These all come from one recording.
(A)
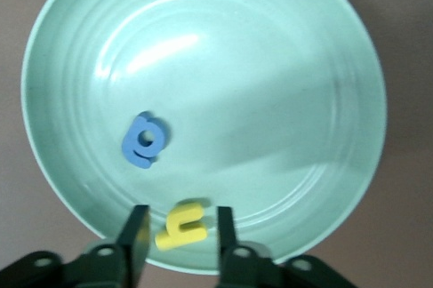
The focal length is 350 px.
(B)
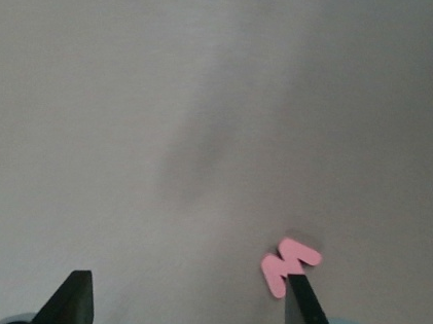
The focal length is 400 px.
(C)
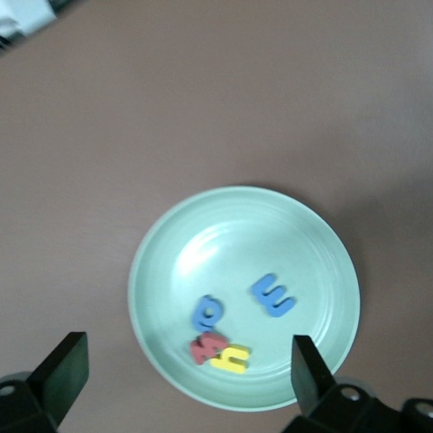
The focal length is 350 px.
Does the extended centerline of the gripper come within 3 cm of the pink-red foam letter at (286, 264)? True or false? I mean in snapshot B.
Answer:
False.
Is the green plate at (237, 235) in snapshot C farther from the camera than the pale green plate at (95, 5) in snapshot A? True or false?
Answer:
True.
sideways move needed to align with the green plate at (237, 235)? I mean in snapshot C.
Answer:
3.2 cm to the right.
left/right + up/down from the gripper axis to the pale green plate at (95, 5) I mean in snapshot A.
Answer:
4.9 cm to the left, then 11.5 cm up.
